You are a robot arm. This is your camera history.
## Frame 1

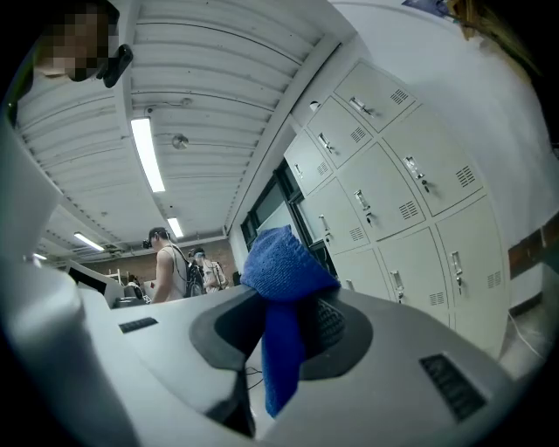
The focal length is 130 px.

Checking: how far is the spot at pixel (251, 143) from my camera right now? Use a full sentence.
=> The distance between the lens and the spot at pixel (251, 143) is 2.07 meters.
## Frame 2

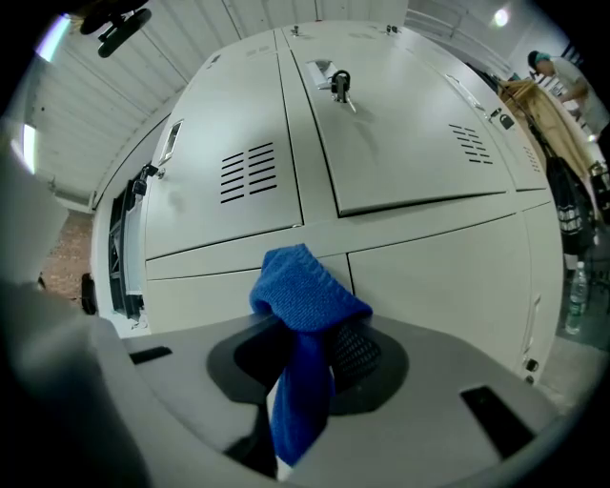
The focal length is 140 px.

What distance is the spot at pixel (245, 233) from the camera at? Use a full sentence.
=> The distance from the camera to the spot at pixel (245, 233) is 0.13 meters.
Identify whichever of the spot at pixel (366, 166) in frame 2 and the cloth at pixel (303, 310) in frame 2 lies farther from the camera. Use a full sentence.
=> Between the cloth at pixel (303, 310) in frame 2 and the spot at pixel (366, 166) in frame 2, the one that lies farther from the camera is the spot at pixel (366, 166) in frame 2.
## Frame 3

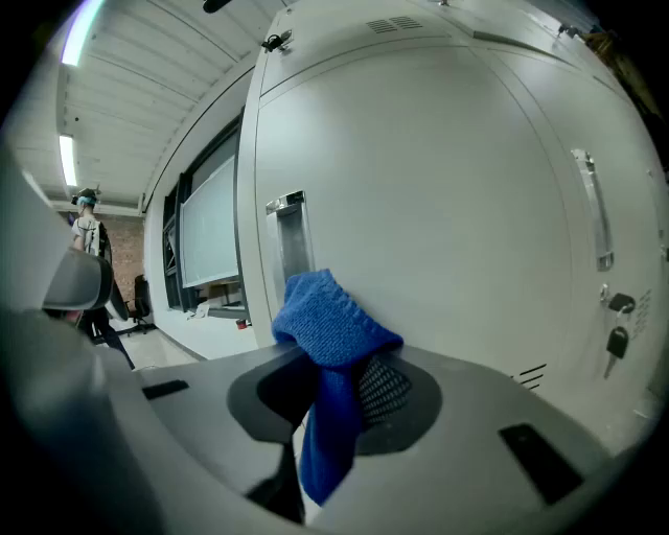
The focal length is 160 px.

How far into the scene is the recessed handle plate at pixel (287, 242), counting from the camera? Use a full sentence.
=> The camera sees the recessed handle plate at pixel (287, 242) at a depth of 0.13 meters.
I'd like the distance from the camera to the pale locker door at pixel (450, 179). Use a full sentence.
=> The pale locker door at pixel (450, 179) lies at roughly 0.08 meters from the camera.
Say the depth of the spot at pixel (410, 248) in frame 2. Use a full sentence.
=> The camera depth at the spot at pixel (410, 248) in frame 2 is 0.11 meters.
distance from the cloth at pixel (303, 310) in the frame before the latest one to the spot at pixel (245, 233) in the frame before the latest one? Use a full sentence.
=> As the crow flies, the cloth at pixel (303, 310) in the frame before the latest one to the spot at pixel (245, 233) in the frame before the latest one is 0.09 meters.
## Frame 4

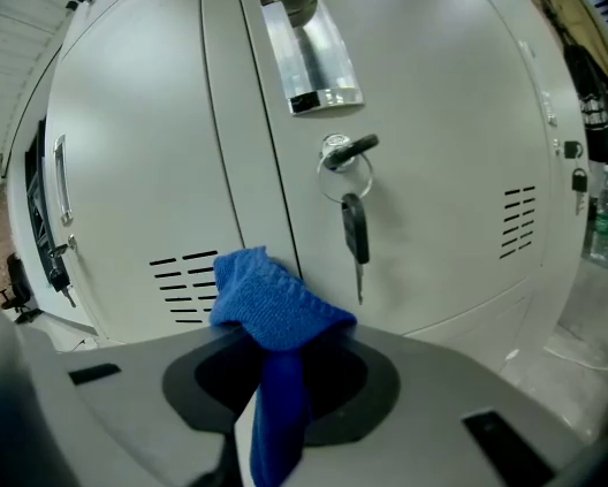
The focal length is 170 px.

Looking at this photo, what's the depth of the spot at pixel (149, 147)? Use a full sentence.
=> The range from the camera to the spot at pixel (149, 147) is 0.08 meters.
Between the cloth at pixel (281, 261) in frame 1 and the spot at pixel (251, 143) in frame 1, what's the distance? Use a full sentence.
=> The cloth at pixel (281, 261) in frame 1 and the spot at pixel (251, 143) in frame 1 are 2.45 meters apart.
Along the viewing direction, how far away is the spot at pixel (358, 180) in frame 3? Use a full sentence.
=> From where the picture was taken, the spot at pixel (358, 180) in frame 3 is about 0.11 meters away.
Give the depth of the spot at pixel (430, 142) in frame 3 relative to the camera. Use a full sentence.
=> Along the camera's viewing axis, the spot at pixel (430, 142) in frame 3 is 0.09 meters out.
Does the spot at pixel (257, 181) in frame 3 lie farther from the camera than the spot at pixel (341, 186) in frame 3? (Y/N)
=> Y
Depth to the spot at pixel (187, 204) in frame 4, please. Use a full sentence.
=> The camera is separated from the spot at pixel (187, 204) in frame 4 by 0.10 meters.
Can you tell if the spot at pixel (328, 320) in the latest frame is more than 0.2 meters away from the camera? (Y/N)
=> N
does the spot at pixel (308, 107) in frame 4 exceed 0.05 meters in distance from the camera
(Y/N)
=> Y
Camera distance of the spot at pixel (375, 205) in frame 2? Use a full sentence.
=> The spot at pixel (375, 205) in frame 2 is at a depth of 0.11 meters.
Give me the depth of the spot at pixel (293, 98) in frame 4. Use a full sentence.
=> The camera's distance to the spot at pixel (293, 98) in frame 4 comes out to 0.08 meters.
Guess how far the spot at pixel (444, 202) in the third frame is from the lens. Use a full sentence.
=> As far as I can tell, the spot at pixel (444, 202) in the third frame is 0.09 meters from the camera.
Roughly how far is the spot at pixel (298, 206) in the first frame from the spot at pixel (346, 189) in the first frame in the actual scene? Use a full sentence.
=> The spot at pixel (346, 189) in the first frame lies at a distance from the spot at pixel (298, 206) in the first frame of about 1.52 meters.
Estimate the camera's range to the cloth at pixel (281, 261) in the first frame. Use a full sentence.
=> The cloth at pixel (281, 261) in the first frame has a depth from the camera of 0.08 meters.
